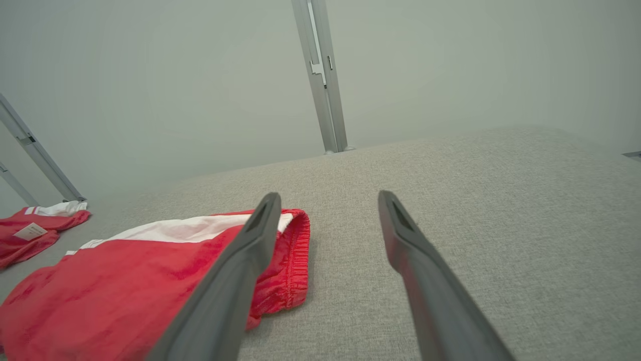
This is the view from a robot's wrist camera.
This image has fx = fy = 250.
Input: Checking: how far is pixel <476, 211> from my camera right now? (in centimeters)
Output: The depth is 25.6cm.
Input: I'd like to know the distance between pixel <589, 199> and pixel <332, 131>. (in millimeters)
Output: Approximately 589mm.
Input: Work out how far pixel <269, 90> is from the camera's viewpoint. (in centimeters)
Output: It's about 69.5cm away.
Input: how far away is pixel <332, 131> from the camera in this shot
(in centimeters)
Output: Its depth is about 75.4cm.
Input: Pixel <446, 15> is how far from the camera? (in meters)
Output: Around 0.589m.
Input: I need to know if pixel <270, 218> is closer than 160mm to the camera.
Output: yes
